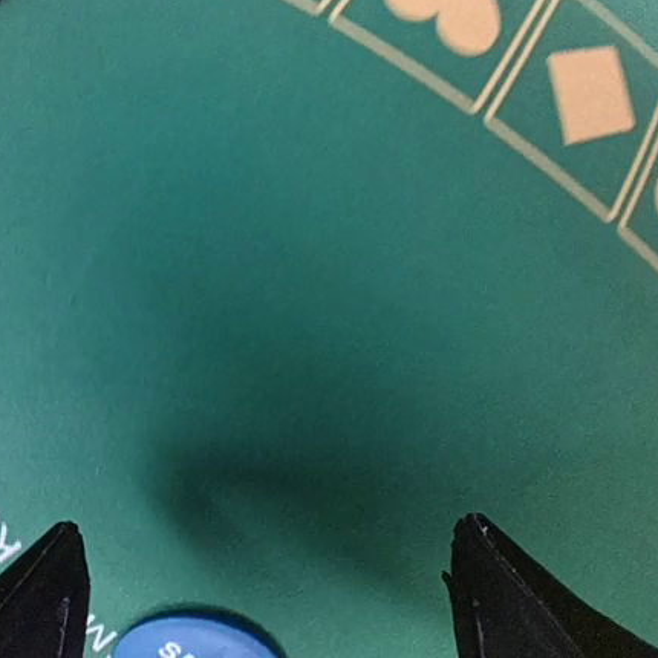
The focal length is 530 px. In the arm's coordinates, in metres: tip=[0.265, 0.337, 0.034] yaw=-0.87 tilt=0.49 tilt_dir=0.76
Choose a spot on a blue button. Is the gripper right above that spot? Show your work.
Blue button: at (193, 638)
Where the gripper would land: (274, 510)
Gap right in the picture: about -0.020 m
Gap up in the picture: about -0.038 m
Picture right, in the arm's axes = (cos(yaw), sin(yaw)) = (cos(-0.87), sin(-0.87)) = (0.645, -0.764)
Picture up, in the arm's axes = (-sin(yaw), cos(yaw)) = (0.764, 0.645)
Move = gap right * picture right + gap up * picture up = -0.020 * (0.645, -0.764) + (-0.038) * (0.764, 0.645) = (-0.042, -0.009) m
New position = tip + move = (0.265, 0.337) + (-0.042, -0.009) = (0.223, 0.328) m
Length of the move = sqrt((-0.042)^2 + (-0.009)^2) = 0.043 m
Lined up (within 0.02 m)? 0.043 >= 0.02, so no
